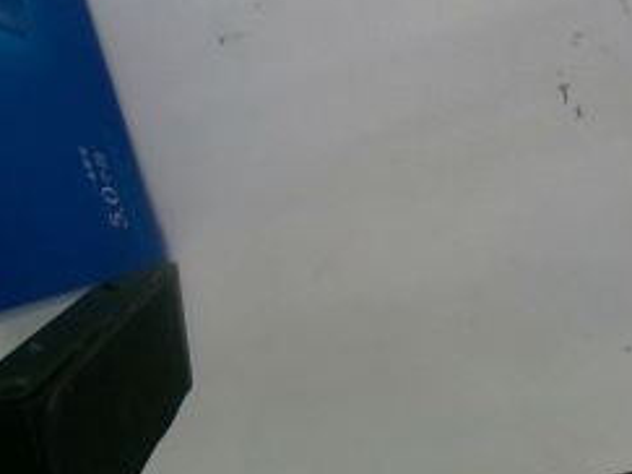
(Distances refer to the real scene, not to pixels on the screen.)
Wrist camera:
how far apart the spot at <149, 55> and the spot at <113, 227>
That's roughly 0.080 m.
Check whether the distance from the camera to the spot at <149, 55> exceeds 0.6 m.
no
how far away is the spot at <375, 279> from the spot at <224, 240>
0.070 m or so.
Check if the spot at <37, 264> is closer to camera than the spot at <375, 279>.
yes
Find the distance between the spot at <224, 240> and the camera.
Looks like 0.258 m.
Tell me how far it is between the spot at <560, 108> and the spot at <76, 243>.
approx 0.190 m
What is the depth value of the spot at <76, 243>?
Roughly 0.211 m.
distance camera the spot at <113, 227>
0.232 m.
